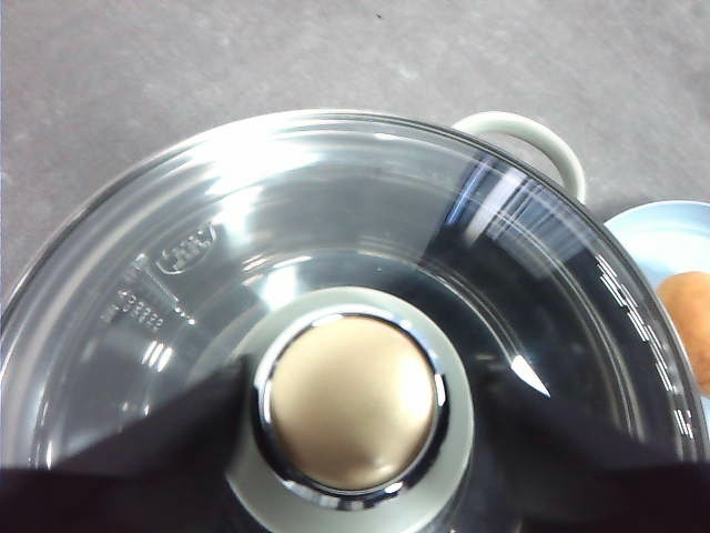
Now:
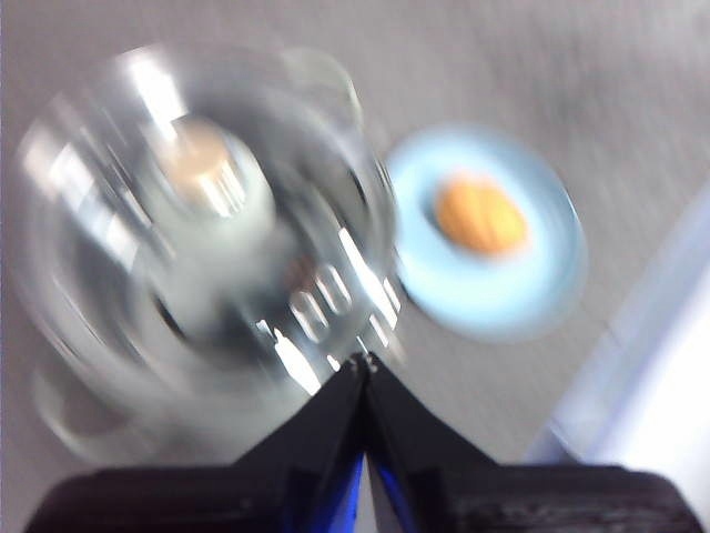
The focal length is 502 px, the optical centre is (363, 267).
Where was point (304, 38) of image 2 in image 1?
[427, 44]
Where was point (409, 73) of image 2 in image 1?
[578, 98]
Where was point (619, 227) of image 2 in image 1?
out of view
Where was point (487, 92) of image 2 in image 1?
[693, 129]
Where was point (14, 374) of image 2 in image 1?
out of view
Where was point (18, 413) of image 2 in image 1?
out of view
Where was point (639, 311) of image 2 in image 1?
out of view
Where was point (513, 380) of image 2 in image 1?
out of view
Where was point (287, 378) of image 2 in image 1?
out of view
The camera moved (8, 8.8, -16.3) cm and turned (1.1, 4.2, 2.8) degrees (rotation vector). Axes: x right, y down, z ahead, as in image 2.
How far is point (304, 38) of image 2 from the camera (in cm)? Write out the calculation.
In image 1: (427, 44)
Lens distortion: small
Without the rotation = (427, 44) rotated by (-1.1, -4.2, -2.8) degrees = (379, 55)
Shift in x = 379 - 304 = 75 px
Pixels from centre = 379 - 363 = 16 px
Depth = (focal length * move right - pixels from centre * move ahead) / shift = (502 * 8 - 16 * (-16.3)) / 75 = (4016 - (-260.8)) / 75 = 4276.8 / 75 = 57.0 cm
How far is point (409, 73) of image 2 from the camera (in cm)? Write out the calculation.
In image 1: (578, 98)
Lens distortion: small
Without the rotation = (578, 98) rotated by (-1.1, -4.2, -2.8) degrees = (527, 104)
Shift in x = 527 - 409 = 118 px
Pixels from centre = 527 - 363 = 164 px
Depth = (focal length * move right - pixels from centre * move ahead) / shift = (502 * 8 - 164 * (-16.3)) / 118 = (4016 - (-2673.2)) / 118 = 6689.2 / 118 = 56.7 cm
